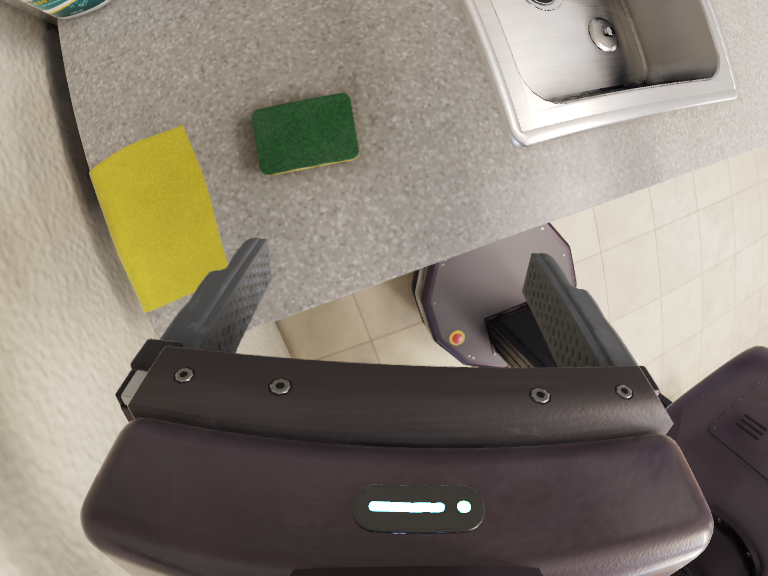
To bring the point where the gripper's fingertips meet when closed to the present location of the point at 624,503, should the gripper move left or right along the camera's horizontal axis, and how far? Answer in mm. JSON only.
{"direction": "right", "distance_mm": 32}

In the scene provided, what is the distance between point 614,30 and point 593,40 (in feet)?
0.198

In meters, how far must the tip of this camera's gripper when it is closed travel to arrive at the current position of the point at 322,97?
0.244

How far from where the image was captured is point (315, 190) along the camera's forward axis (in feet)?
1.259

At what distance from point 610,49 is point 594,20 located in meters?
0.059

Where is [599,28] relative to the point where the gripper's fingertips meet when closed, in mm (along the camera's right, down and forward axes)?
(369, -442, 340)

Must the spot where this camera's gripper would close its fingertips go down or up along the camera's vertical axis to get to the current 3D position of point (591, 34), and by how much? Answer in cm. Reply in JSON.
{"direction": "up", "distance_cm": 42.7}

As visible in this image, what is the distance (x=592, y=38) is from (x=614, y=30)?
0.060 metres

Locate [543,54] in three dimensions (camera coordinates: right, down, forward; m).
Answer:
(0.258, -0.378, 0.519)

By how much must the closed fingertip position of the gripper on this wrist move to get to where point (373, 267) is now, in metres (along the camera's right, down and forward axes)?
(-0.018, -0.012, 0.248)

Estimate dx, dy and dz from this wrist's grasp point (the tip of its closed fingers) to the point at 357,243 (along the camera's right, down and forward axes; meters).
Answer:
(-0.034, -0.036, 0.239)

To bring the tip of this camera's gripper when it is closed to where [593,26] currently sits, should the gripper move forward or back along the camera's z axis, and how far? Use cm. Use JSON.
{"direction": "forward", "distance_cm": 33.9}

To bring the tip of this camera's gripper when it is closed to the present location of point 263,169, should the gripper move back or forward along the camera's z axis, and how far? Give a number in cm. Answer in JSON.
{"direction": "forward", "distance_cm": 17.9}

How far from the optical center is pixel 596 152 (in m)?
0.401

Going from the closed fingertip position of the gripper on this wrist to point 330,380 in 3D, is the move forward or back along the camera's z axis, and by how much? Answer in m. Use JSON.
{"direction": "back", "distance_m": 0.090}

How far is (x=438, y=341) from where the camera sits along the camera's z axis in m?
1.162

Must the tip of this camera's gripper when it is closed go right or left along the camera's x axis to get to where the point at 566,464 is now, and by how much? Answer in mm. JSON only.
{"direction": "right", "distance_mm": 24}

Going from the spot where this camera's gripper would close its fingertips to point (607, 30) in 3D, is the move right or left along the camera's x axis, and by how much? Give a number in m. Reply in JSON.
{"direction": "right", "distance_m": 0.375}

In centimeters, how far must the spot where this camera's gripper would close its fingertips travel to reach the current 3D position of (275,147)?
23.8

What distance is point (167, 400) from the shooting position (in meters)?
0.064
